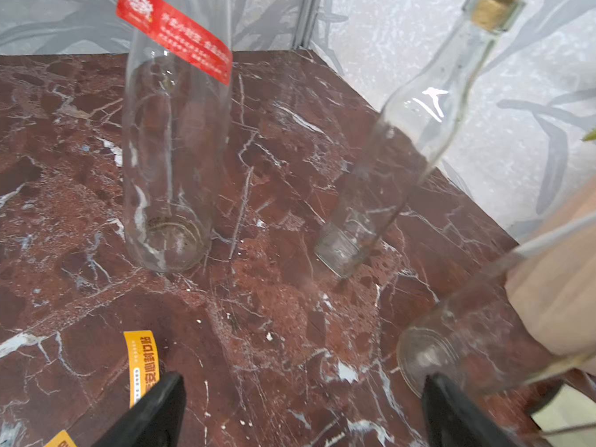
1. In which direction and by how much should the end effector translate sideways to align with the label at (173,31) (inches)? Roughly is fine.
left by 3in
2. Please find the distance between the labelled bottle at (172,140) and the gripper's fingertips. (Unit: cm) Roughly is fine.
approximately 17cm
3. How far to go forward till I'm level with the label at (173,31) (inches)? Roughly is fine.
approximately 5in
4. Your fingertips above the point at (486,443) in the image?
yes
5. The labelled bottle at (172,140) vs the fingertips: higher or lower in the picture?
higher
